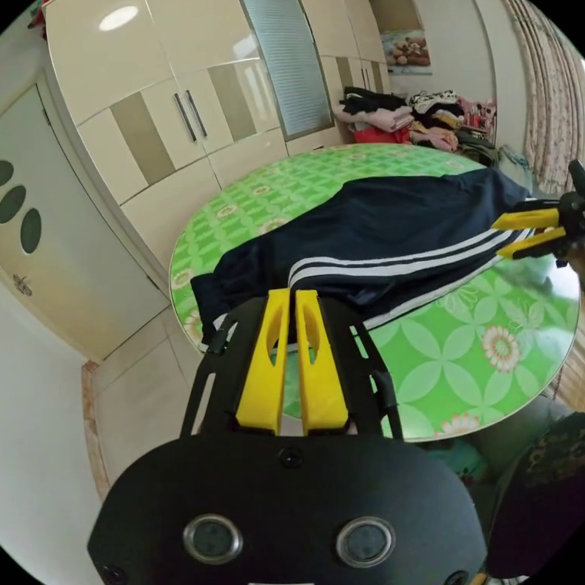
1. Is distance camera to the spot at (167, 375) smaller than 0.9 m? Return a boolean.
False
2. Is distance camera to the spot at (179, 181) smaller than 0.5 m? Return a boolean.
False
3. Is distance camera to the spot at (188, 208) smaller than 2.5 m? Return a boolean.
True
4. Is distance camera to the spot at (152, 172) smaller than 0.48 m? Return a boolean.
False
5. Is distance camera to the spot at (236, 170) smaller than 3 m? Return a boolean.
True
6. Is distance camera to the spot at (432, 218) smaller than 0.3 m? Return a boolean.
False
